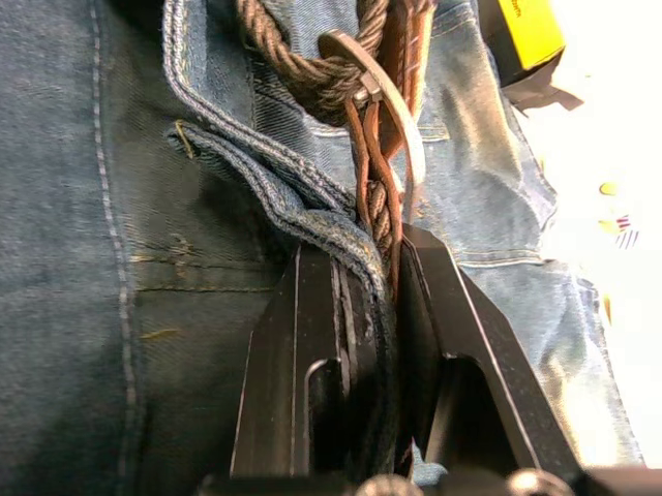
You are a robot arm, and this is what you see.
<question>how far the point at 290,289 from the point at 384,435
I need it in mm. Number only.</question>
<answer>29</answer>
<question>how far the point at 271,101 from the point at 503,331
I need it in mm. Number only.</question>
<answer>101</answer>
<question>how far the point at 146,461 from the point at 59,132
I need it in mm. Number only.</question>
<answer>76</answer>
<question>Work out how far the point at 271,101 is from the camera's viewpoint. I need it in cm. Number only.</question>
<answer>13.0</answer>
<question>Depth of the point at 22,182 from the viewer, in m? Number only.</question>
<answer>0.084</answer>
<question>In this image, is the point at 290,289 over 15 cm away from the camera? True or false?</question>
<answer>False.</answer>
